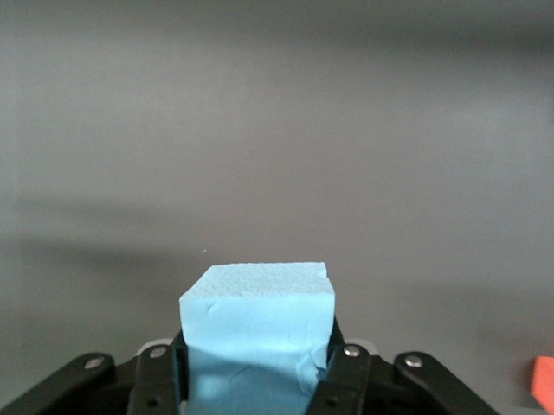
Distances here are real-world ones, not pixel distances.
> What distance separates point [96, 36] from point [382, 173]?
50.7 cm
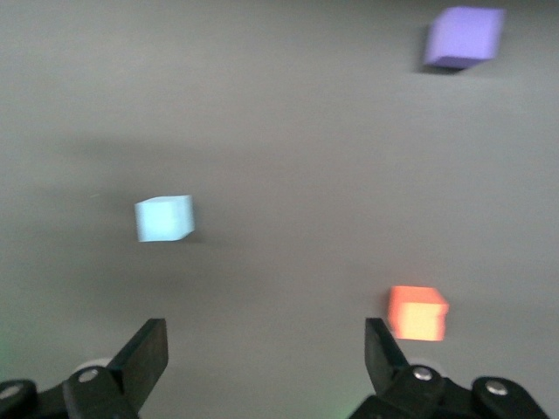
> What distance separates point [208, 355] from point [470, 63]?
64.0 cm
